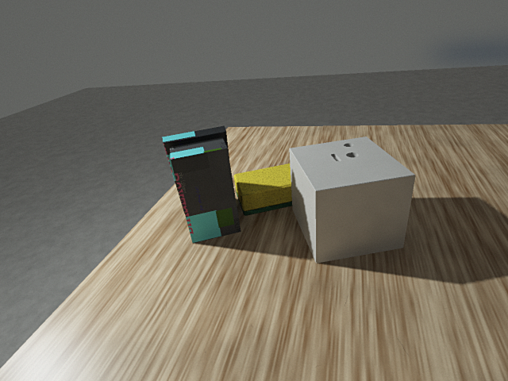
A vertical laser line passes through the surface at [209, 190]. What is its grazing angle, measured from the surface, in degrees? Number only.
0
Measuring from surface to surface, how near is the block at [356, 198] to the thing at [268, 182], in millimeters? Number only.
7
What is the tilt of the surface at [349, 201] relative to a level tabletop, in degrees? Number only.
90
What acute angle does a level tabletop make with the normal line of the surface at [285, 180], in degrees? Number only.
89
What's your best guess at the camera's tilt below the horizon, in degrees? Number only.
30
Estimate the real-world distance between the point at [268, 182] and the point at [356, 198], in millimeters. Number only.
131
